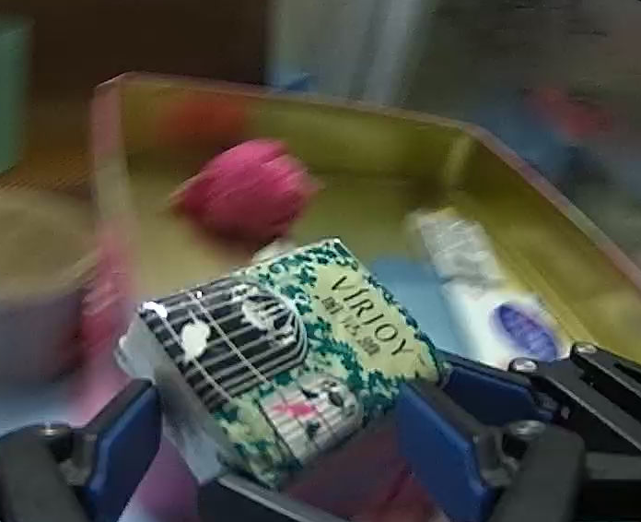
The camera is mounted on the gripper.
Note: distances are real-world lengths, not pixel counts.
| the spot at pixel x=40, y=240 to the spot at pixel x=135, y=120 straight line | 0.190 m. |
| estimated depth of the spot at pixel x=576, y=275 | 0.451 m. |
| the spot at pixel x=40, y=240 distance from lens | 0.298 m. |
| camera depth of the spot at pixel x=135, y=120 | 0.466 m. |
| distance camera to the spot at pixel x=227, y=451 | 0.146 m. |
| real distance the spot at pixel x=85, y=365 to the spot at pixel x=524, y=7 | 0.546 m. |
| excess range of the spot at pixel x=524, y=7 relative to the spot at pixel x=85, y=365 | 0.328 m. |
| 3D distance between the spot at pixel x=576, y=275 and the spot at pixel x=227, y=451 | 0.364 m. |
